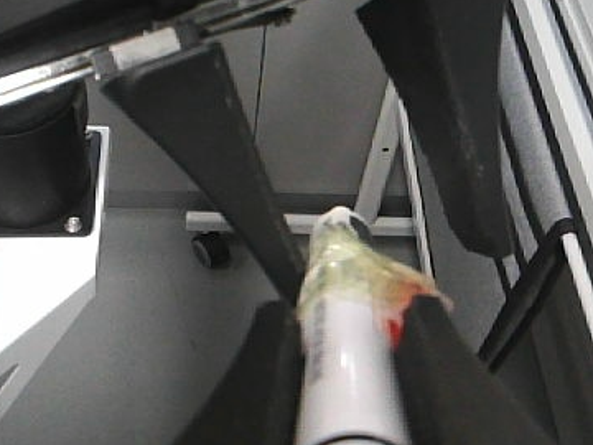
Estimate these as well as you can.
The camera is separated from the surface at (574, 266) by 536 mm.
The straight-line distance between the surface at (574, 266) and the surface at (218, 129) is 431 mm.
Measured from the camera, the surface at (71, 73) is 158 mm away.
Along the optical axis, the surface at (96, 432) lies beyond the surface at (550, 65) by 674 mm.
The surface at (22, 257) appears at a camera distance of 476 mm.
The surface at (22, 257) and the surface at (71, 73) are 341 mm apart.
